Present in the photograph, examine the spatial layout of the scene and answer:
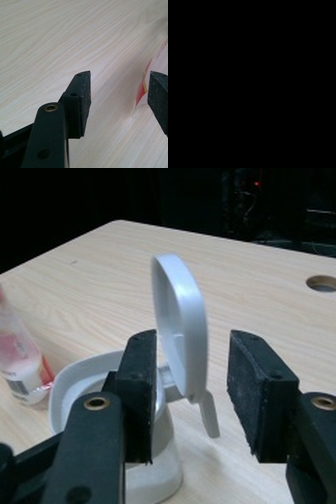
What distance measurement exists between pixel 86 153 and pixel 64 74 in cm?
12.2

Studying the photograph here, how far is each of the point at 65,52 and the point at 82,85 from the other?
19.3cm

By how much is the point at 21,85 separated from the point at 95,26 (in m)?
0.18

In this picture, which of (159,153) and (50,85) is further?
(50,85)

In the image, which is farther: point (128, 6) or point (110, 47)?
point (128, 6)

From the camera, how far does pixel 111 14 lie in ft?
1.12

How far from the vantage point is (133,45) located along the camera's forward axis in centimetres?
28.9

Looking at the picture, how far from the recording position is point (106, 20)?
0.33 m

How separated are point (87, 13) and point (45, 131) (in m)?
0.33

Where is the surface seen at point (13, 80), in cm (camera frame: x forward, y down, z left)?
(24.1, -0.5, 10.1)

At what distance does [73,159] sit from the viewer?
0.18 metres

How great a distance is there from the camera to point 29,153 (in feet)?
0.18

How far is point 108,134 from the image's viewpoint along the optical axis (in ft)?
0.64

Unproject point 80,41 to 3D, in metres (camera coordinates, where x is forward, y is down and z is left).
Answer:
(0.291, -0.081, 0.005)

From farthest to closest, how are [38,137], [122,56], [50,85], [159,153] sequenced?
[122,56] > [50,85] > [159,153] > [38,137]

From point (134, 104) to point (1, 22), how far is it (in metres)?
0.29

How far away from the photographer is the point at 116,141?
7.49 inches

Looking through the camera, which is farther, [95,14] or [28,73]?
[95,14]

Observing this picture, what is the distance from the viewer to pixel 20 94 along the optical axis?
22.9 centimetres

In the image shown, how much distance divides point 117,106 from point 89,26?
0.19m

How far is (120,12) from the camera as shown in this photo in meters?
0.35

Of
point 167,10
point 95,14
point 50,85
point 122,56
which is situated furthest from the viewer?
point 167,10

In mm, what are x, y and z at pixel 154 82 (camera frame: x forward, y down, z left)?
(97, -1, -48)
